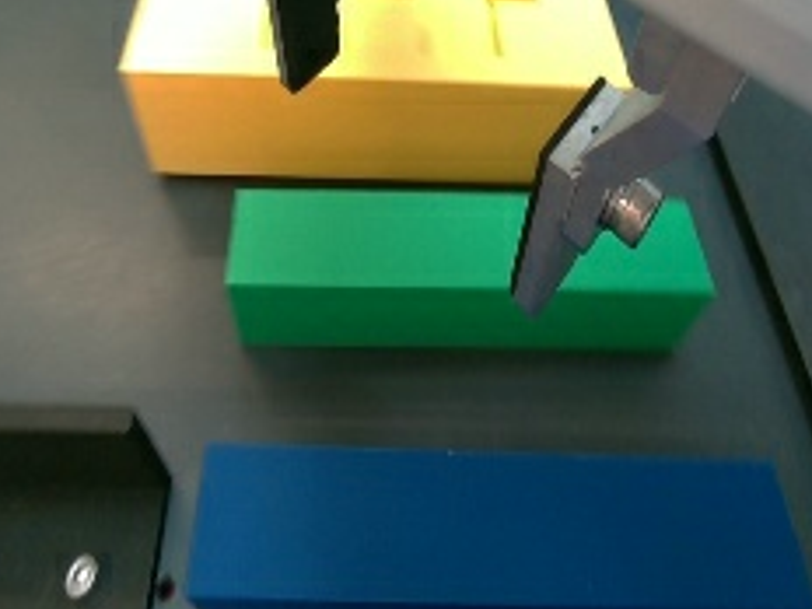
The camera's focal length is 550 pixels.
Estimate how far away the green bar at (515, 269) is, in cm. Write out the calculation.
Real size ~ 19.6 cm
Opposite edges: (229, 266), (705, 272)
Apparent size = sqrt((705 - 229)**2 + (272 - 266)**2) = 476 px
Distance = focal length * real size / apparent size = 550 * 19.6 / 476 = 22.6 cm
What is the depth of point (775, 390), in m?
0.246
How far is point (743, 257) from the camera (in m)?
0.279
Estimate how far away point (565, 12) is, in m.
0.271
